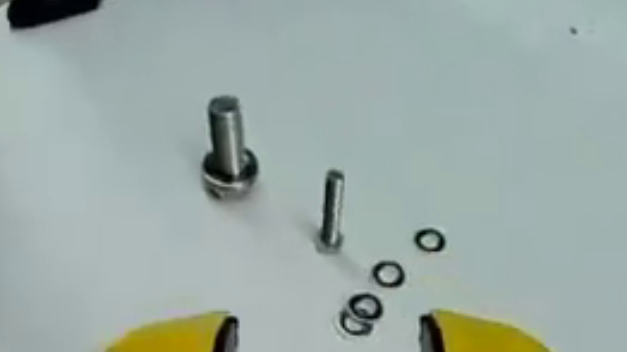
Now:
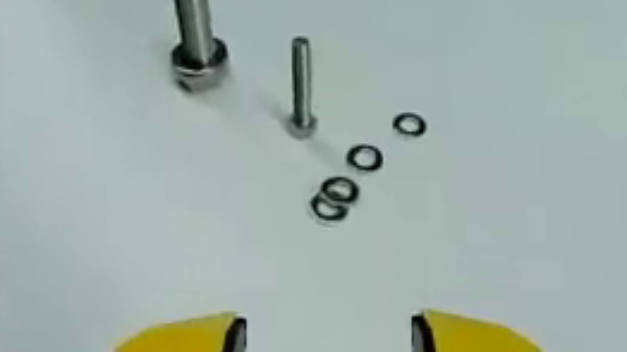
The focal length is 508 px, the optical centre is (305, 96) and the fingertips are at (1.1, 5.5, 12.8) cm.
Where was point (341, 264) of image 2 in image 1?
out of view
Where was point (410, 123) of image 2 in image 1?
[430, 239]
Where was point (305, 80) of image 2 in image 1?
[336, 208]
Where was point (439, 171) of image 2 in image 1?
[457, 282]
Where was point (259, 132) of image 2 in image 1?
[288, 248]
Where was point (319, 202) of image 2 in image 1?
[346, 317]
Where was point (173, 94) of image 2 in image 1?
[203, 202]
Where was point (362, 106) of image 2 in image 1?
[386, 219]
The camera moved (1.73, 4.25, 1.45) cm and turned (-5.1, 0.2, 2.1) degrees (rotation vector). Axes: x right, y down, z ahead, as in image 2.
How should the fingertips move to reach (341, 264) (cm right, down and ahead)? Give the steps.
Match in image 1: out of view, so can't triangulate
Depth by eye ≈ 22.2 cm
Right of the camera ≈ 1.6 cm
Down from the camera ≈ 7.7 cm
Offset = (right, down, depth) - fingertips = (1.6, 7.7, 22.2) - (1.1, 5.5, 12.8) = (0.5, 2.2, 9.4) cm
Between the fingers? no
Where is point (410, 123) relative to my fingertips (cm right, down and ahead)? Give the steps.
Match in image 1: (430, 239)
Lens distortion: too large to triangulate
Depth by eye ≈ 28.6 cm
Right of the camera = (x - centre x) × depth / focal length = (410 - 305) × 28.6 / 508 = 5.9 cm
Down from the camera = (y - centre y) × depth / focal length = (123 - 96) × 28.6 / 508 = 1.5 cm
Offset = (right, down, depth) - fingertips = (5.9, 1.5, 28.6) - (1.1, 5.5, 12.8) = (4.8, -4.0, 15.8) cm
Between the fingers? no
